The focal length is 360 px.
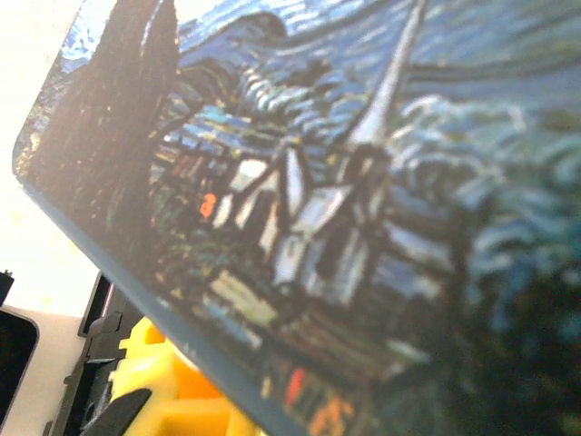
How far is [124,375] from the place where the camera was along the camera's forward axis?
12.2 cm

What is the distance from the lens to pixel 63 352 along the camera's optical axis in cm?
13.3

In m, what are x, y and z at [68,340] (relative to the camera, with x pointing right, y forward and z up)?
(-0.088, 0.136, -0.049)

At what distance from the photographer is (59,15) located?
1.317ft

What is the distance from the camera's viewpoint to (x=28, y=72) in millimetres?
551

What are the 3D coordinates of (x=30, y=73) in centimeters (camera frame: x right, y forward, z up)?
(-41.5, 55.3, 22.3)

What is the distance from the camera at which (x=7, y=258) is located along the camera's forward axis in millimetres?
545

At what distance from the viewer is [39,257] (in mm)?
576

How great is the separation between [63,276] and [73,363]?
0.561m

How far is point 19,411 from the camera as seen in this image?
0.118 metres

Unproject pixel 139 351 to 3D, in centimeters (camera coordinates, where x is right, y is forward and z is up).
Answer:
(-5.5, 12.6, -4.9)

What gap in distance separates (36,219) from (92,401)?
569mm

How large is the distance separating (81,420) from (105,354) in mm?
23

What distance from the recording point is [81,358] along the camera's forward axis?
135 mm

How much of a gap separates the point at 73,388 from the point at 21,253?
55.5cm

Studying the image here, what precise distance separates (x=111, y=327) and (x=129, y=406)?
9.0 centimetres

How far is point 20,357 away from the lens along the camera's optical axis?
11.8 centimetres
